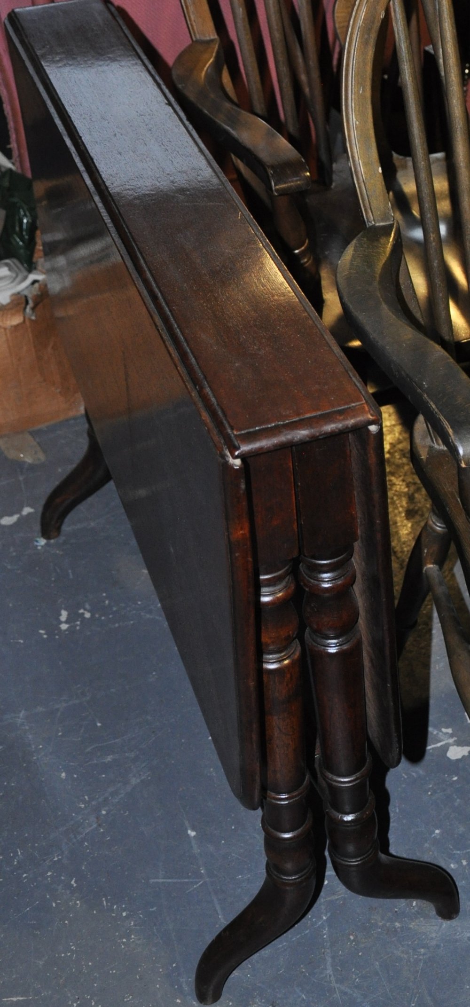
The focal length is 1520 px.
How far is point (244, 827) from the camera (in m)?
2.464
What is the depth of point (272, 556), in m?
1.781
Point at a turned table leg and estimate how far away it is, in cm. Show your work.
Position in the image: (347, 684)
Opposite edges: (307, 446), (379, 897)
Size in pixels = √((379 - 307)² + (897 - 446)²) = 457 px
Physical size ≈ 58.5 cm
Depth = focal length · physical size / size in pixels = 1520 · 58.5 / 457 = 194.6 cm
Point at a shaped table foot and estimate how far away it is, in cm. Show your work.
Position in the image: (74, 487)
Opposite edges: (43, 537), (101, 449)
Size in pixels = √((101 - 43)² + (537 - 449)²) = 105 px
Physical size ≈ 20.8 cm
Depth = focal length · physical size / size in pixels = 1520 · 20.8 / 105 = 301.1 cm
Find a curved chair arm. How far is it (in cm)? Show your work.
Position in the image: (236, 121)
Opposite edges: (179, 54), (298, 192)
Size in pixels = √((298 - 179)² + (192 - 54)²) = 182 px
Physical size ≈ 27.5 cm
Depth = focal length · physical size / size in pixels = 1520 · 27.5 / 182 = 229.7 cm
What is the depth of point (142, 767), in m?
2.561
